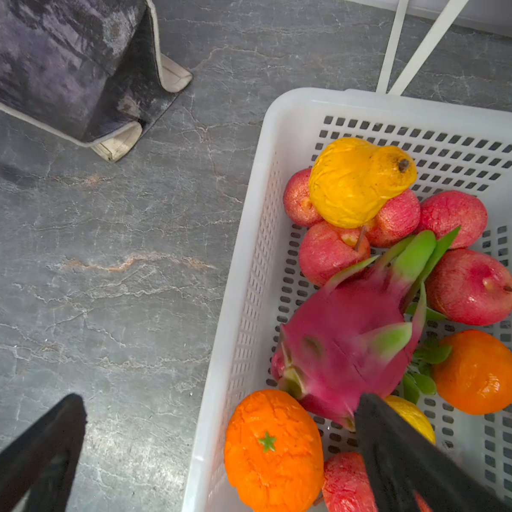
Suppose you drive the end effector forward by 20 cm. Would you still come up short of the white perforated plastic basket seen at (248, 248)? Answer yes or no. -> No
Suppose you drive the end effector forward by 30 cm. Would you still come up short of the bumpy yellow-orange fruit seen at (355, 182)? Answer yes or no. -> No
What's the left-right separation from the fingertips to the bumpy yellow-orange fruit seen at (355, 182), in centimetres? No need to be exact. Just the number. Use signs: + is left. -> -10
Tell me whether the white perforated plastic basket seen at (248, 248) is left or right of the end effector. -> right
